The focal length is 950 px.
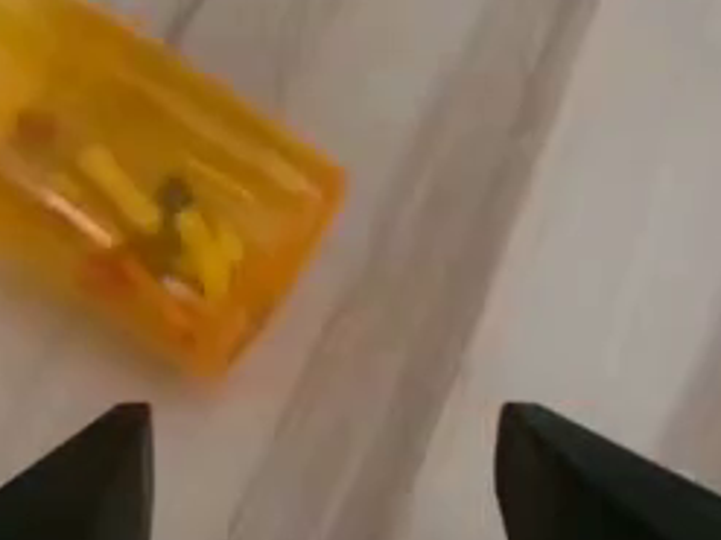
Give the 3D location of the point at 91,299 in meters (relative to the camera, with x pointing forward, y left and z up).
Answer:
(0.142, 0.042, -0.004)

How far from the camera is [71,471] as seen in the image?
8.2 cm

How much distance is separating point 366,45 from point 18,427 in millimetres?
96

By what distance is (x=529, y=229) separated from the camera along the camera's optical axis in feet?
0.564

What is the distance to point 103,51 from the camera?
0.142 m

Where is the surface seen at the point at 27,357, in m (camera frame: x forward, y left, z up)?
(0.151, 0.055, -0.015)

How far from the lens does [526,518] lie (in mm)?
100

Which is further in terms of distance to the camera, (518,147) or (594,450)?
(518,147)

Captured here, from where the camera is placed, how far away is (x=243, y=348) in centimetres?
14.4

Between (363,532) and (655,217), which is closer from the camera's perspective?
(363,532)

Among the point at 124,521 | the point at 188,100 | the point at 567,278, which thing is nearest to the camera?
the point at 124,521

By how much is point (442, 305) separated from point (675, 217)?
46 mm

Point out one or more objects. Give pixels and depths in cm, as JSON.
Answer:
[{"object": "bottle", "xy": [83, 156], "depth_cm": 13.7}]

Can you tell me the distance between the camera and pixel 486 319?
16.4 cm

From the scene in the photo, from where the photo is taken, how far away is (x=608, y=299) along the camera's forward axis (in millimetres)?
168

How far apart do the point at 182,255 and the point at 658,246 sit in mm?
86

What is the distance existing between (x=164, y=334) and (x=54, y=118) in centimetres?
3.7

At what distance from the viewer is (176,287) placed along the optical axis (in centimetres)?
13.5
